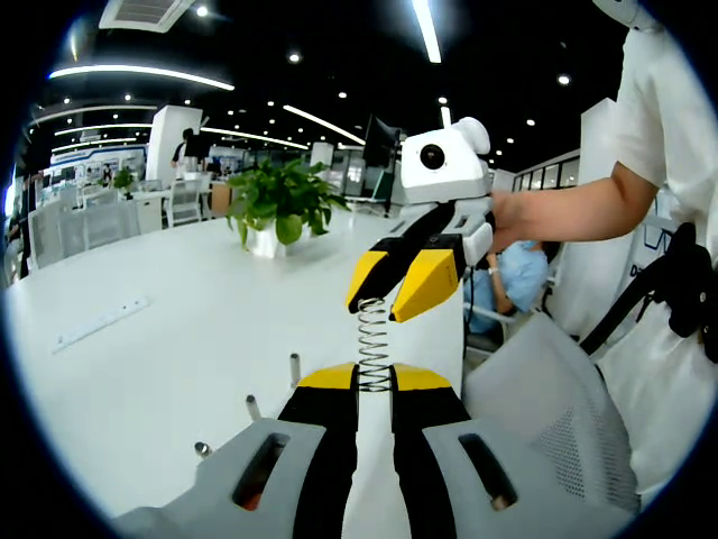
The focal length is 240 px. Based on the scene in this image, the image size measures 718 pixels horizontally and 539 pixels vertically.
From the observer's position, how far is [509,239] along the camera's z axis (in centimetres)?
23.5

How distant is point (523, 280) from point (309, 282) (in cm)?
87.6

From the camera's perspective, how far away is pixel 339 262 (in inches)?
29.01

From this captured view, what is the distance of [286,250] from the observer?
2.342 ft

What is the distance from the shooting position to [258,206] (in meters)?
0.574

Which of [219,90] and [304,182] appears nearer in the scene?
[304,182]

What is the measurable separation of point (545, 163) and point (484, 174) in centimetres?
543.8

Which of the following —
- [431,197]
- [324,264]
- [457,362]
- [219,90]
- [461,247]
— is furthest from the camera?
[219,90]

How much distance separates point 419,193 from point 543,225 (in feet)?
0.556

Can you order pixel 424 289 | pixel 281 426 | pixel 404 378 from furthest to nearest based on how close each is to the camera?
pixel 424 289, pixel 404 378, pixel 281 426

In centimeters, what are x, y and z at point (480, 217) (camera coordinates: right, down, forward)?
(7.9, -3.2, 15.4)

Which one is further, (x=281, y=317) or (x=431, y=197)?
(x=281, y=317)

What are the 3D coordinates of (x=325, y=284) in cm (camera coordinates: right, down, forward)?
(-10.6, 5.6, 57.5)

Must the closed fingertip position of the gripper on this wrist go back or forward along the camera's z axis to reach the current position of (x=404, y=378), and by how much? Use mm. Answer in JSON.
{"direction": "back", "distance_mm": 27}

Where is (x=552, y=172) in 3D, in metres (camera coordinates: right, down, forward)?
(3.605, -1.760, 3.379)

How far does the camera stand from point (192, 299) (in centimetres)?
38.7

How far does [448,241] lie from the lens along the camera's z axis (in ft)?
0.458

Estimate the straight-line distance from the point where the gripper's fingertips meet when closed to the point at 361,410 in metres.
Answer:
0.184

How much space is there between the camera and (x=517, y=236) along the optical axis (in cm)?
23.8

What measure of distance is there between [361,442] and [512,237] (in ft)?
0.939

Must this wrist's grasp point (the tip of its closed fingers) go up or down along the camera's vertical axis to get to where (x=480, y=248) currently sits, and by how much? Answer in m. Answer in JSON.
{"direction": "up", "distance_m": 0.067}

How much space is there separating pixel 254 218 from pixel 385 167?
5.100 ft

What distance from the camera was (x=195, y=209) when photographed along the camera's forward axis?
2.453m

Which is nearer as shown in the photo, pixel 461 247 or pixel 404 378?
pixel 404 378

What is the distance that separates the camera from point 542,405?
16.9cm

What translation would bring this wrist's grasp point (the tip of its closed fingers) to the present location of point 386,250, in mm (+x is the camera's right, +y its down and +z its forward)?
(8, -66, 43)

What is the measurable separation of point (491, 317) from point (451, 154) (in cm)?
91.1
